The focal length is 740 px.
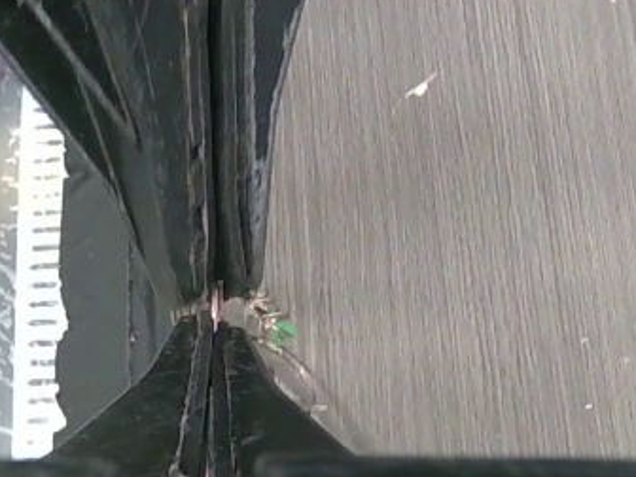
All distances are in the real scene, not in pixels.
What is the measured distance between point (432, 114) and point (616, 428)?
19.6 cm

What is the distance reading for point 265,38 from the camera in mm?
126

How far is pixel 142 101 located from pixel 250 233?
38 millimetres

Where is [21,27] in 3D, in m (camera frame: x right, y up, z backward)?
(-0.059, 0.042, -0.142)

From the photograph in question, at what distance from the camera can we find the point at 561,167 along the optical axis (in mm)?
437

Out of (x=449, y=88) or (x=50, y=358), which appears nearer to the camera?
(x=50, y=358)

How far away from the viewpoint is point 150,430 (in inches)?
3.41

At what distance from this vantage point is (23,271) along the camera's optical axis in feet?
1.353

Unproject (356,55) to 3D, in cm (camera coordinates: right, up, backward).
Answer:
(2.2, 11.0, -45.3)

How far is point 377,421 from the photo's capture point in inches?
15.76

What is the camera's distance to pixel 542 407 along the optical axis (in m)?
0.404

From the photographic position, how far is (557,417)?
1.323 feet

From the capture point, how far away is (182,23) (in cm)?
11.6

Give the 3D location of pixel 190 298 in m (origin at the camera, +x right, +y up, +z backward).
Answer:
(-0.024, -0.011, -0.138)

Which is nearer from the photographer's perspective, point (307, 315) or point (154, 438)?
point (154, 438)

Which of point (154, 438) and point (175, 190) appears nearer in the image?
point (154, 438)

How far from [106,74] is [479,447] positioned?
1.070 feet

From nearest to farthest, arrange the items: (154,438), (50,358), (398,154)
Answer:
(154,438) → (50,358) → (398,154)

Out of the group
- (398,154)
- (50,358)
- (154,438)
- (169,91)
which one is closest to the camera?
(154,438)

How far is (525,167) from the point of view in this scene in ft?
1.434

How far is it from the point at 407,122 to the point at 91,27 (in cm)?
32.7

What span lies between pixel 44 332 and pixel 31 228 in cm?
6.2
